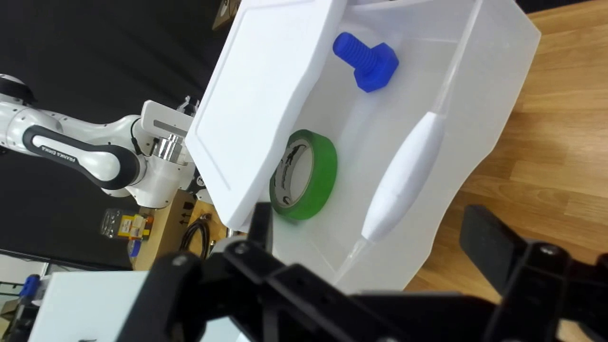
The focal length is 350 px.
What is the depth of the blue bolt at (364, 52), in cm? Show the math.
Real size ≈ 6.3 cm
Opposite edges: (350, 33), (387, 83)
Apparent size = √((387 − 350)² + (83 − 33)²) = 62 px
Depth = focal length × real size ÷ apparent size = 350 × 6.3 ÷ 62 = 35.6 cm
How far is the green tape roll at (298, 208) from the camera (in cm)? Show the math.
Real size ≈ 10.0 cm
Opposite edges: (286, 216), (323, 136)
Apparent size = √((323 − 286)² + (216 − 136)²) = 88 px
Depth = focal length × real size ÷ apparent size = 350 × 10.0 ÷ 88 = 39.8 cm
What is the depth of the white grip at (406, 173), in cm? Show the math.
Real size ≈ 8.8 cm
Opposite edges: (371, 240), (438, 115)
Apparent size = √((438 − 371)² + (240 − 115)²) = 142 px
Depth = focal length × real size ÷ apparent size = 350 × 8.8 ÷ 142 = 21.7 cm
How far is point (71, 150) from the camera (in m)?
0.78
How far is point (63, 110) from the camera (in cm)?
179.8
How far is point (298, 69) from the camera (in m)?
0.35
